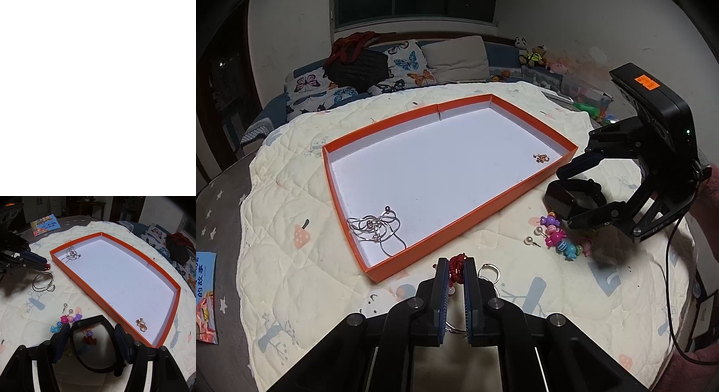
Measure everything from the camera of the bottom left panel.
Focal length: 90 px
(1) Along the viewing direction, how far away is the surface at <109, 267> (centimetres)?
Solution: Looks like 21.0 centimetres.
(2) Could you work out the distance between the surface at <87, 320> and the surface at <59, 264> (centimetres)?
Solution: Roughly 14.0 centimetres.
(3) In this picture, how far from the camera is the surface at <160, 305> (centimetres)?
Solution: Depth: 17.1 centimetres.
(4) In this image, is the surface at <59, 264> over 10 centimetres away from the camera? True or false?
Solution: true
